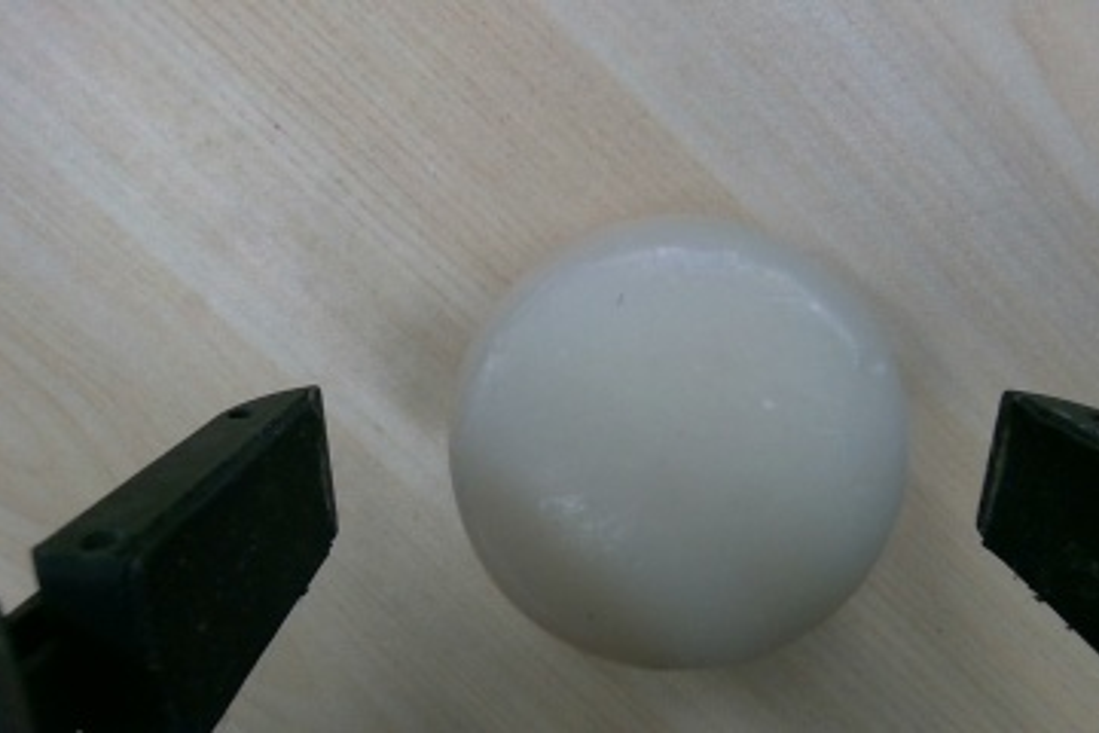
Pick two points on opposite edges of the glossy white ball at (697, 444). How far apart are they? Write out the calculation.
Real span ~ 6.6 cm
Edge pixels: (450, 444), (905, 444)
Span in pixels = 905 - 450 = 455 px
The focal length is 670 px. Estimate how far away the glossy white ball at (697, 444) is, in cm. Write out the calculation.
Distance = focal length * real span / span in pixels = 670 * 6.6 / 455 = 9.7 cm
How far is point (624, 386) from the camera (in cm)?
9.1
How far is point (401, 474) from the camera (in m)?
0.13
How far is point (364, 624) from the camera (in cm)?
13.2
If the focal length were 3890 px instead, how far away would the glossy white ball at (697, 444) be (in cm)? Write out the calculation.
Distance = focal length * real span / span in pixels = 3890 * 6.6 / 455 = 56.4 cm
